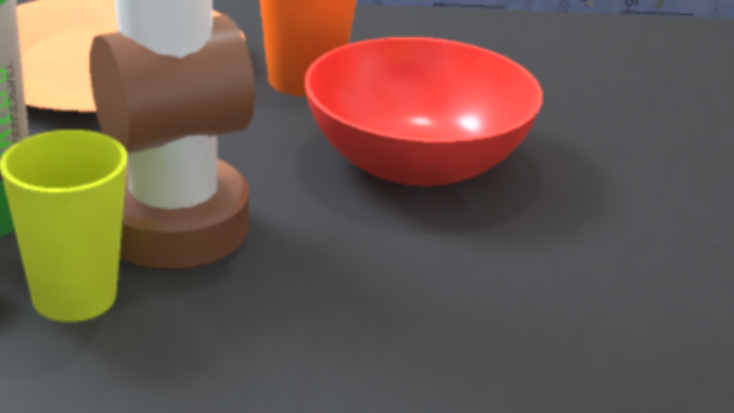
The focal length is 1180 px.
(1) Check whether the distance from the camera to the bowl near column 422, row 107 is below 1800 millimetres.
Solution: Yes
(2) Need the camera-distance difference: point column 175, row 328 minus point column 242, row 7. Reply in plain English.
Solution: I'd say -417 millimetres.
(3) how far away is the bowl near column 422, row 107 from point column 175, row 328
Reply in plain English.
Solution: I get 311 millimetres.
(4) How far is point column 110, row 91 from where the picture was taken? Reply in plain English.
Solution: I'd estimate 692 millimetres.
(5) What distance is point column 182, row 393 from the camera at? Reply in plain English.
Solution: Somewhere near 639 millimetres.
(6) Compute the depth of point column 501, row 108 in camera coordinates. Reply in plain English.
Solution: Roughly 885 millimetres.
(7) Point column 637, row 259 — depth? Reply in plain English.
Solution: 778 millimetres or so.
